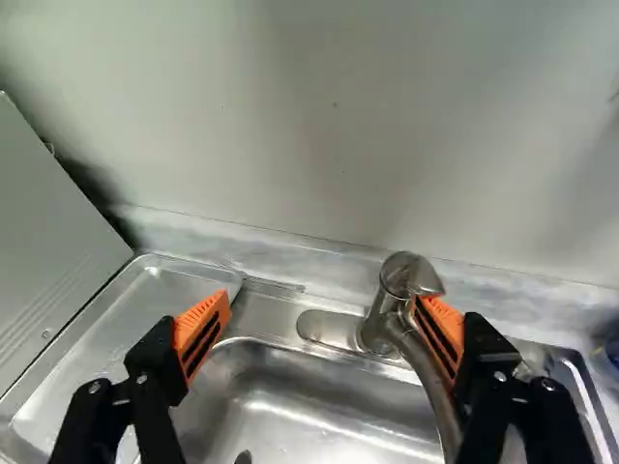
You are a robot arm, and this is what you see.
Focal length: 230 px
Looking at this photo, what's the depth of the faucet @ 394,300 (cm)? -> 25.2 cm.
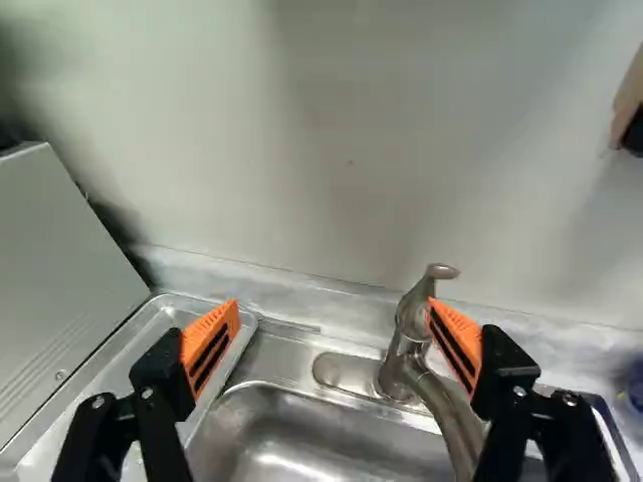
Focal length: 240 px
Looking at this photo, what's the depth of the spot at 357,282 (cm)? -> 40.7 cm.
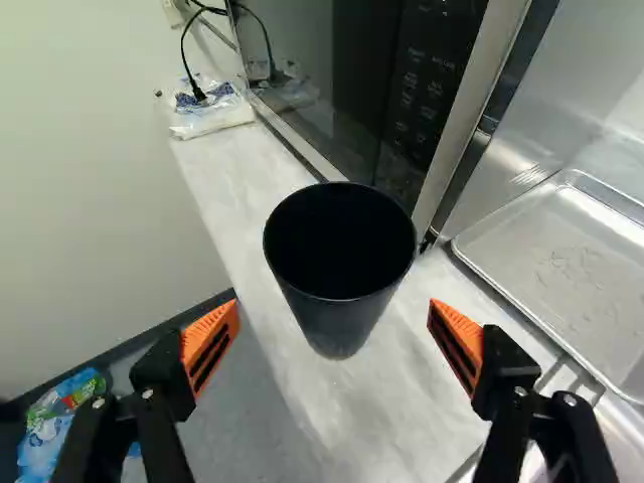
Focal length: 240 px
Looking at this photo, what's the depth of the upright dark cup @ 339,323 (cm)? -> 14.7 cm.
